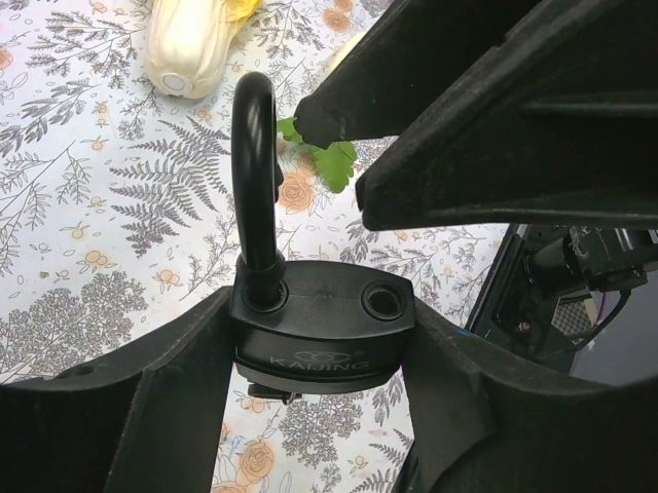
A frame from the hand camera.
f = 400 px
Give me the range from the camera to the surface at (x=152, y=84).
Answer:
Looks like 16.1 inches.
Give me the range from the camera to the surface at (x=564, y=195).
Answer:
Looks like 3.4 inches.
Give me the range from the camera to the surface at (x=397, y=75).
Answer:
Looks like 4.8 inches.
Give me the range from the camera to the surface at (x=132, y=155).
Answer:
Looks like 14.8 inches.
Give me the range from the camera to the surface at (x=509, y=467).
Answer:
Looks like 2.5 inches.
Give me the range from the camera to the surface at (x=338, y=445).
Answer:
Looks like 13.7 inches.
